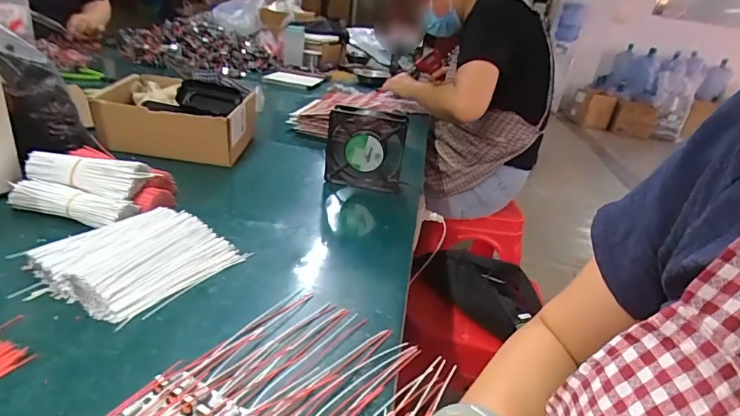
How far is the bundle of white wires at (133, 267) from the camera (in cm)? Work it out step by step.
Edge pixels: (23, 299), (220, 237)
Physical size: about 21.3 cm
Apparent size = sqrt((220 - 23)^2 + (299 - 237)^2) = 207 px
Focal length: about 440 px
Distance from the camera = focal length * physical size / apparent size = 440 * 21.3 / 207 = 45.3 cm
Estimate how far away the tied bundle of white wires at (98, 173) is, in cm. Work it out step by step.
Edge pixels: (26, 161), (156, 174)
Physical size: about 15.9 cm
Apparent size = sqrt((156 - 26)^2 + (174 - 161)^2) = 131 px
Distance from the camera = focal length * physical size / apparent size = 440 * 15.9 / 131 = 53.4 cm
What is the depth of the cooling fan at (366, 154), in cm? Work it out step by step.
Edge pixels: (368, 109), (356, 188)
Physical size: about 12.3 cm
Apparent size = sqrt((368 - 356)^2 + (188 - 109)^2) = 80 px
Distance from the camera = focal length * physical size / apparent size = 440 * 12.3 / 80 = 67.7 cm
